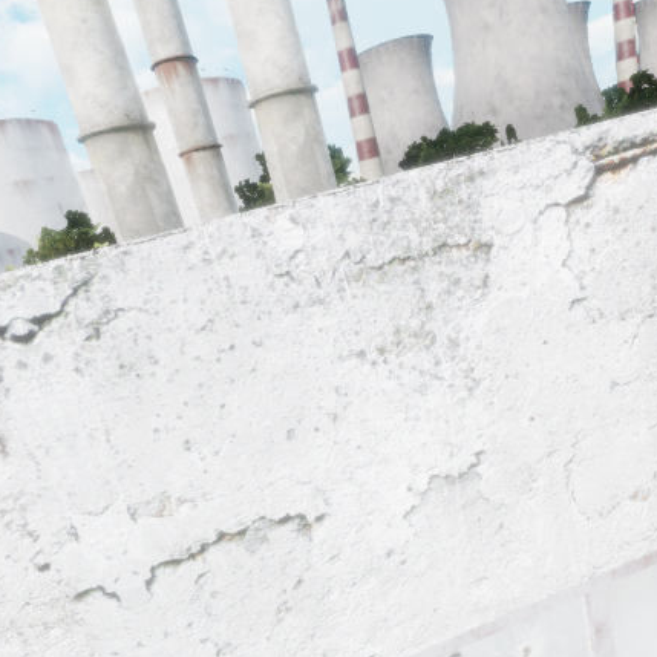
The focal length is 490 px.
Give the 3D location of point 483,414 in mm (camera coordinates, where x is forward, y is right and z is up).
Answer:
(2807, 888, -490)

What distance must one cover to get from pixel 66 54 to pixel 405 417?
21277 mm

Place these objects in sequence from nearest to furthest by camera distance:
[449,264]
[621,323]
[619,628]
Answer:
[449,264], [621,323], [619,628]

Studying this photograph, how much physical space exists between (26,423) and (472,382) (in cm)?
225

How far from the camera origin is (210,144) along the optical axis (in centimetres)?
6394

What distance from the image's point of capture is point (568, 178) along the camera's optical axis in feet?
8.54

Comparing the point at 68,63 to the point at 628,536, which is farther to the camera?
the point at 68,63

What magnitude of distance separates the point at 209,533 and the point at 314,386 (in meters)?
0.96

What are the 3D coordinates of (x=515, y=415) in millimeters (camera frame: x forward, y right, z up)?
(2855, 1092, -508)

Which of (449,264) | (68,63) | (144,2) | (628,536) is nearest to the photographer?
(449,264)

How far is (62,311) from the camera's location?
2218mm

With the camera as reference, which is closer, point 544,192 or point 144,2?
point 544,192

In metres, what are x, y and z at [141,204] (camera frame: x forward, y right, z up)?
(19.48, -7.41, 4.93)

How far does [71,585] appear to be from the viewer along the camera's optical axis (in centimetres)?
251

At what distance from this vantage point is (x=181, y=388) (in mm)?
2407

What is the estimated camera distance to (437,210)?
97.9 inches

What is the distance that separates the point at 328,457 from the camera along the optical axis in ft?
8.72

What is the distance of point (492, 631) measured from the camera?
127 inches

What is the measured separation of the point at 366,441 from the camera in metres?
2.69

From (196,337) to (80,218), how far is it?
25.8 meters

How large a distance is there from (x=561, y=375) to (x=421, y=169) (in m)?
19.6

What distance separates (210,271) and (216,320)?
24 cm

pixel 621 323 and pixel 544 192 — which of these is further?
pixel 621 323
